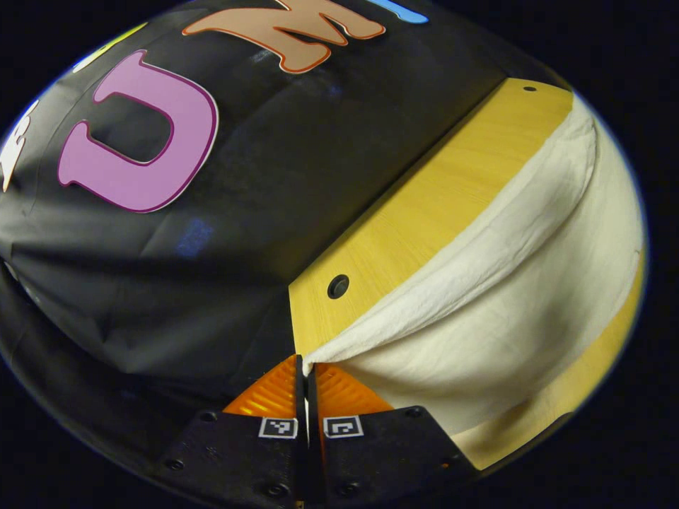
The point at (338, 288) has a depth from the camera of 420 millimeters.
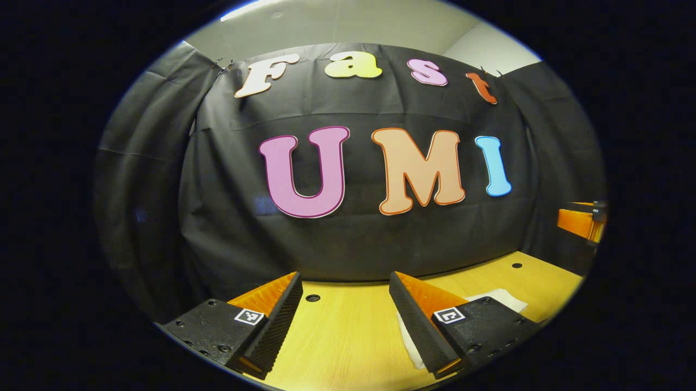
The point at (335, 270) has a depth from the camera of 575 millimeters.
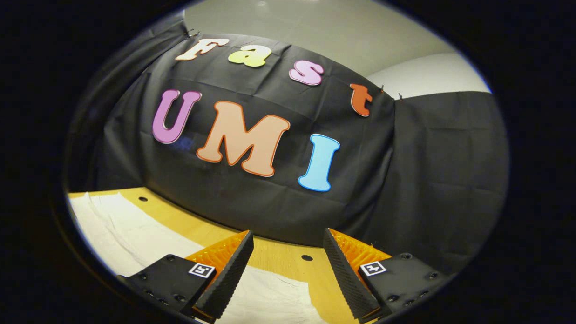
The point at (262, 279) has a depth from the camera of 315 millimeters.
